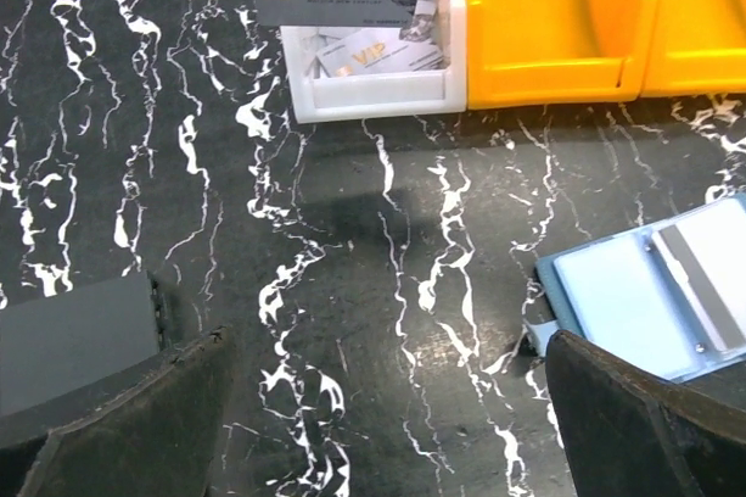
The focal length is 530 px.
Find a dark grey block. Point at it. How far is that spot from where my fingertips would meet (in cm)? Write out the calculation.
Where the fingertips would meet: at (388, 339), depth ≈ 14.9 cm
Dark grey block: at (74, 335), depth ≈ 33.0 cm
Forward = object depth − fingertip depth = 33.0 − 14.9 = 18.1 cm
Right of the fingertips ≈ -20.2 cm
Down from the fingertips ≈ 2.0 cm
Total distance = √(forward² + right² + down²) = √(18.1² + (-20.2)² + 2.0²) = 27.2 cm
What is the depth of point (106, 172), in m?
0.40
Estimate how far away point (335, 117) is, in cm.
37.0
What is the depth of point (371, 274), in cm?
36.2
